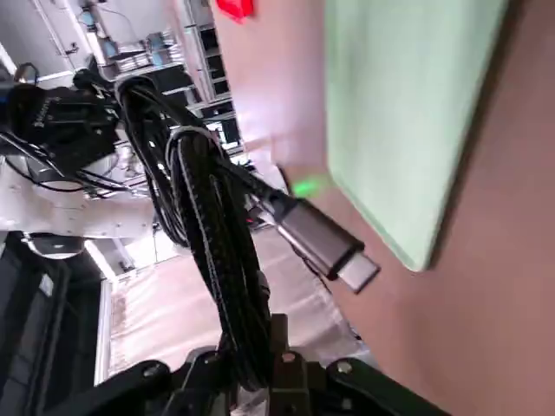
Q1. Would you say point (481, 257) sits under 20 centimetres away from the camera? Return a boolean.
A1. False

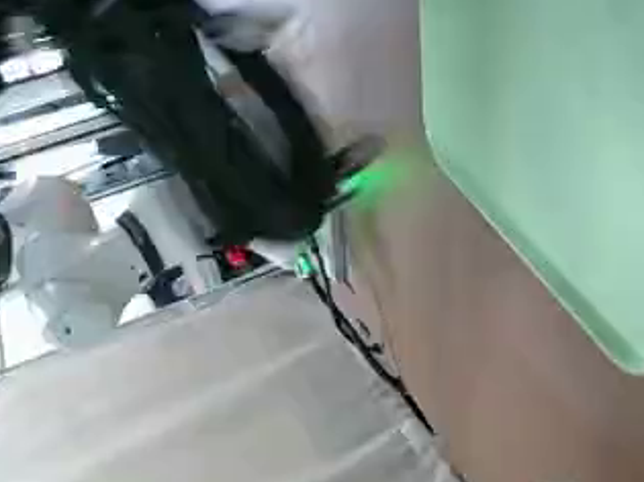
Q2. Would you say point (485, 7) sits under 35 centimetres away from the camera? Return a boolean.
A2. False

